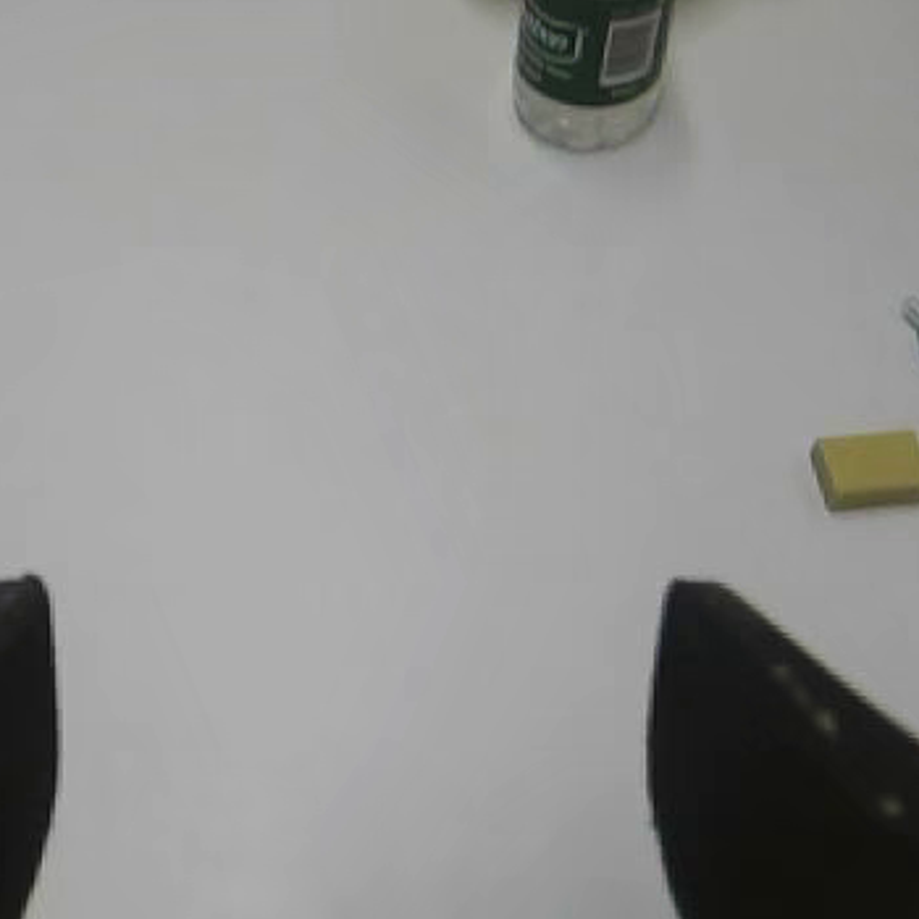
fingertips to the yellow eraser at pixel column 865, row 471, forward component along the gripper's pointing direction only?
(A) 13.8 cm
(B) 107.4 cm
(C) 54.2 cm
(D) 27.3 cm
D
On which side, left or right, of the fingers is the yellow eraser at pixel column 865, row 471?
(A) right
(B) left
A
